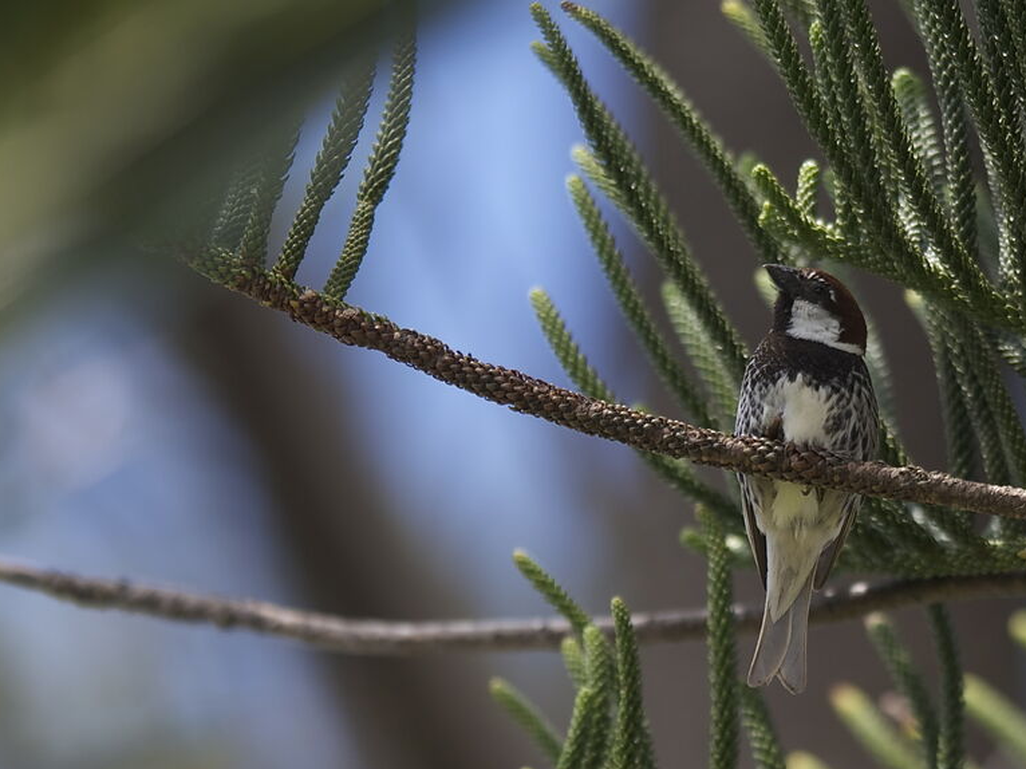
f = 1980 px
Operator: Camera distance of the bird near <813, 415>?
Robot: 18.7in.
